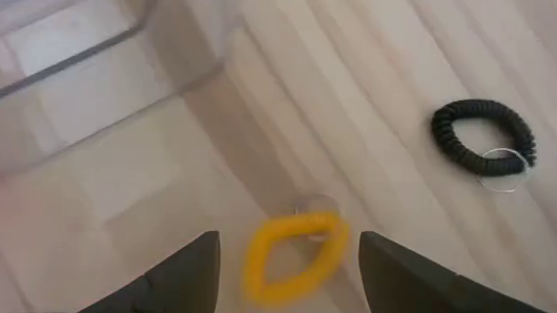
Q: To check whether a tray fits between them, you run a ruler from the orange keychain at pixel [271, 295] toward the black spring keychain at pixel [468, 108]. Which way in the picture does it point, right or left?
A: right
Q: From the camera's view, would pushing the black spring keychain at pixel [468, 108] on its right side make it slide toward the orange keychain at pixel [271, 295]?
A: yes
